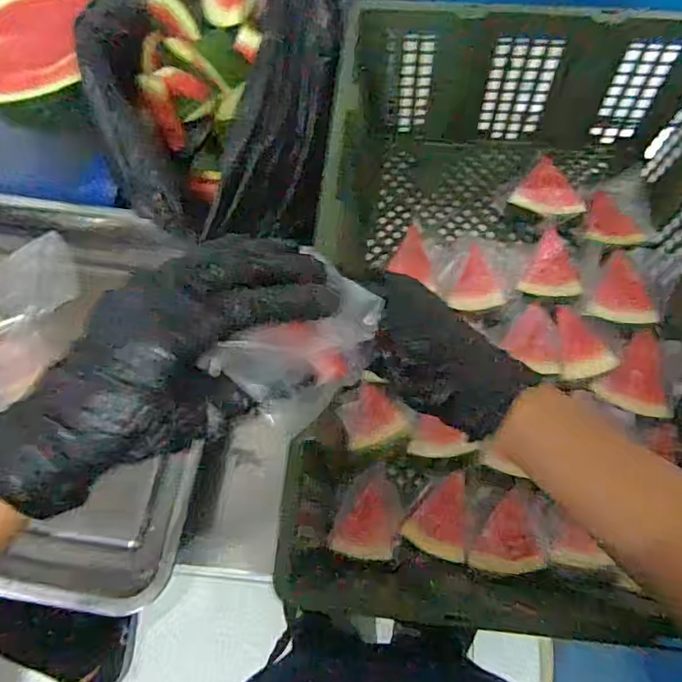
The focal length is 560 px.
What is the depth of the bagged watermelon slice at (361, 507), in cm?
51.4
